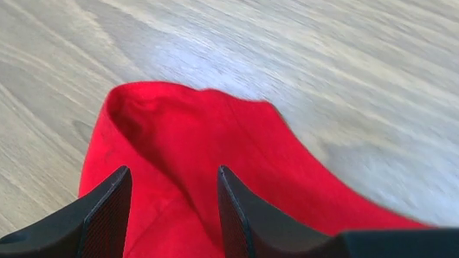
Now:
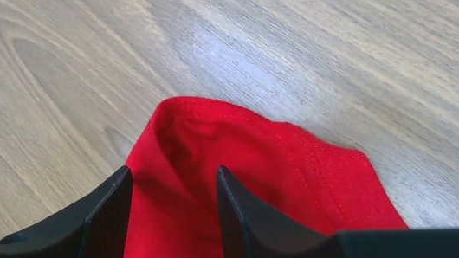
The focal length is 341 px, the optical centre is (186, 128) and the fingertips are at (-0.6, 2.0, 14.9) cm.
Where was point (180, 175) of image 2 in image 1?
[136, 147]
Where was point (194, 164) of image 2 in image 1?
[146, 136]
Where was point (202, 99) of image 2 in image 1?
[144, 82]
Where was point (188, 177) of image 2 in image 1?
[143, 147]
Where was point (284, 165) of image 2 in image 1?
[212, 122]
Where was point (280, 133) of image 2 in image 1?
[205, 98]
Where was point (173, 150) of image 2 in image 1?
[127, 126]
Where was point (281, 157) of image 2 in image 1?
[208, 115]
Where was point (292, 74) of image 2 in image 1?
[210, 52]
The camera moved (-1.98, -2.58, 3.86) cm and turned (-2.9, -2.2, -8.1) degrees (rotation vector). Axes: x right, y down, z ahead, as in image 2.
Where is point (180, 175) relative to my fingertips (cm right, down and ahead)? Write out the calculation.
In image 1: (136, 147)
Lens distortion: small
With the camera's turn undone = (136, 147) rotated by (2.9, 2.2, 8.1) degrees = (148, 123)
Parallax in y = 123 - 175 = -52 px
Pixels from centre = 123 - 128 = -5 px
Depth = (focal length × move down - pixels from centre × move ahead) / parallax = (341 × (-2.58) - (-5) × 3.86) / (-52) = (-879.78 - (-19.3)) / (-52) = -860.48 / (-52) = 16.5 cm
Right of the camera = (x - centre x) × depth / focal length = (180 - 186) × 16.5 / 341 = -0.3 cm
Down from the camera = (y - centre y) × depth / focal length = (175 - 128) × 16.5 / 341 = 2.3 cm
Offset = (right, down, depth) - fingertips = (-0.3, 2.3, 16.5) - (-0.6, 2.0, 14.9) = (0.3, 0.3, 1.6) cm
Is that point where the fingertips would close? maybe
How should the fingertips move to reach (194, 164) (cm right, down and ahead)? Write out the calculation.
In image 1: (146, 136)
Lens distortion: small
With the camera's turn undone = (146, 136) rotated by (2.9, 2.2, 8.1) degrees = (160, 114)
Parallax in y = 114 - 164 = -50 px
Pixels from centre = 114 - 128 = -14 px
Depth = (focal length × move down - pixels from centre × move ahead) / parallax = (341 × (-2.58) - (-14) × 3.86) / (-50) = (-879.78 - (-54.04)) / (-50) = -825.74 / (-50) = 16.5 cm
Right of the camera = (x - centre x) × depth / focal length = (194 - 186) × 16.5 / 341 = 0.4 cm
Down from the camera = (y - centre y) × depth / focal length = (164 - 128) × 16.5 / 341 = 1.7 cm
Offset = (right, down, depth) - fingertips = (0.4, 1.7, 16.5) - (-0.6, 2.0, 14.9) = (1.0, -0.3, 1.6) cm
Is that point where the fingertips would close? maybe
